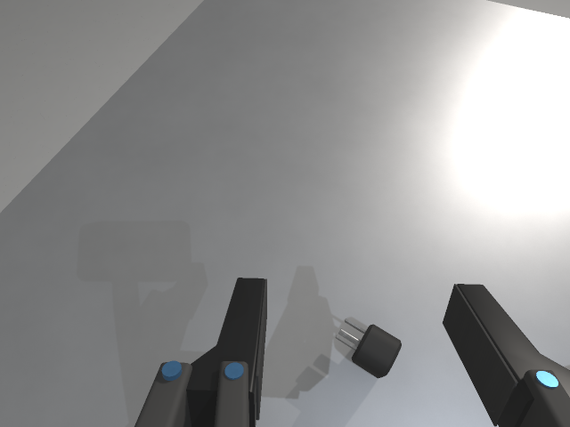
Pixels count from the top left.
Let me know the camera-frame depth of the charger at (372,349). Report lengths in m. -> Depth: 0.230 m.
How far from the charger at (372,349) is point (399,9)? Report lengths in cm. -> Looks like 39.1 cm.
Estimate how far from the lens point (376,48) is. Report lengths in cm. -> Looks like 40.5 cm.
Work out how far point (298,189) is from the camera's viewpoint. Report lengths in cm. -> Estimated at 33.1 cm.
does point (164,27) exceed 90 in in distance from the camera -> no
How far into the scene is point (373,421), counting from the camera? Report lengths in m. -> It's 0.245 m away.
